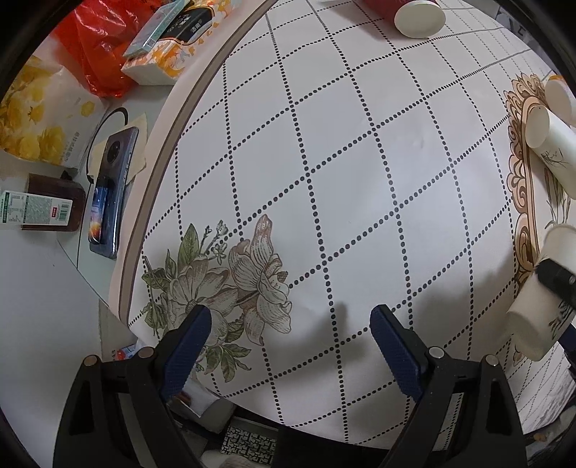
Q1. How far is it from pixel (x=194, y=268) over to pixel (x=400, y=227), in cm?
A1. 16.6 centimetres

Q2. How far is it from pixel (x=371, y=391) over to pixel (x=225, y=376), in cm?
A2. 12.9 centimetres

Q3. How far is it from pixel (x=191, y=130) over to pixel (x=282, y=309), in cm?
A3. 18.2 centimetres

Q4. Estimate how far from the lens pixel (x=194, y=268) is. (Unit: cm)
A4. 17.5 centimetres

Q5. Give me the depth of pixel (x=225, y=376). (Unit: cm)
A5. 17.0 centimetres

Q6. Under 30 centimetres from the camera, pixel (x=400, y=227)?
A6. yes

